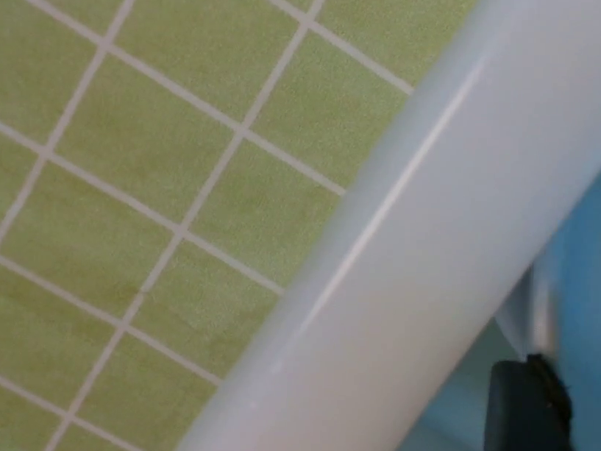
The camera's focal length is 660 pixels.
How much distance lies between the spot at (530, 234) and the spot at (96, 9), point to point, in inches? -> 7 in
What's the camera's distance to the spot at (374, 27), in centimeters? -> 20 cm
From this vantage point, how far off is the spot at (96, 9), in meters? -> 0.21 m
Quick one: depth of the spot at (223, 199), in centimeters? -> 22 cm
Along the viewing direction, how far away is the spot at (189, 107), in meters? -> 0.21 m
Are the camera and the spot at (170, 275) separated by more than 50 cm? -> No
